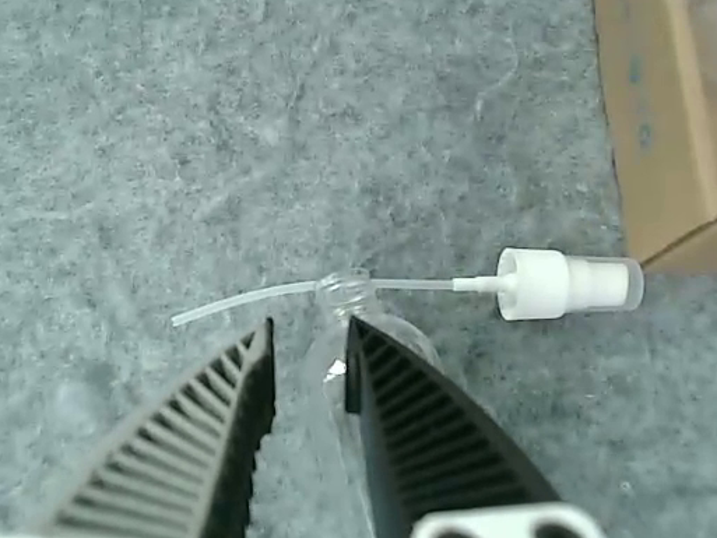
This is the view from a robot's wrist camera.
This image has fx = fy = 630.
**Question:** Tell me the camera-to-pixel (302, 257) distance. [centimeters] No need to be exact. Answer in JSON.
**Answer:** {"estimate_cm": 23}

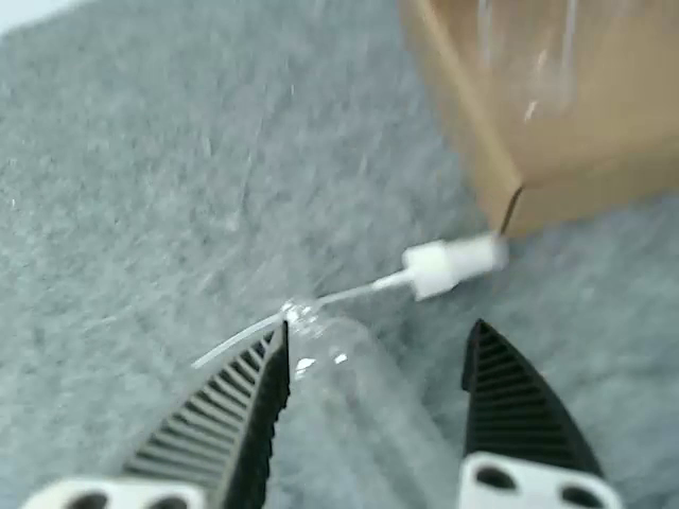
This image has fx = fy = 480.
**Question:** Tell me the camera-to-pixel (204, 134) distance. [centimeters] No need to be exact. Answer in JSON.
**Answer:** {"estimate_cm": 22}

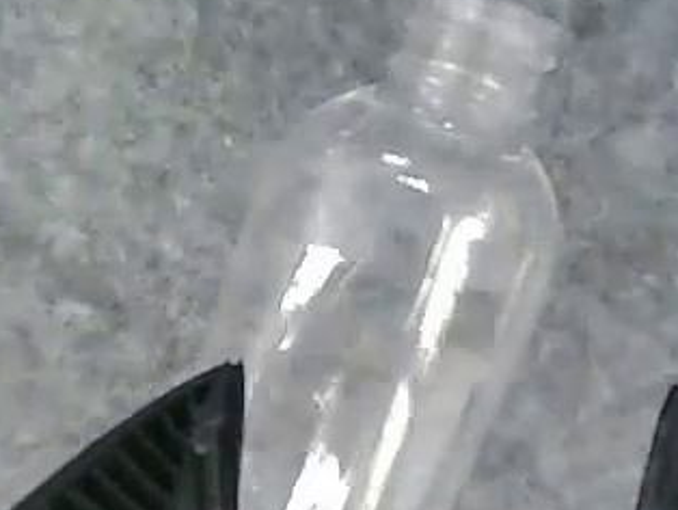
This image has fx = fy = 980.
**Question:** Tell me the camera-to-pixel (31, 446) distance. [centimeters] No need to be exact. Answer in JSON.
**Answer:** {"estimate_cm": 17}

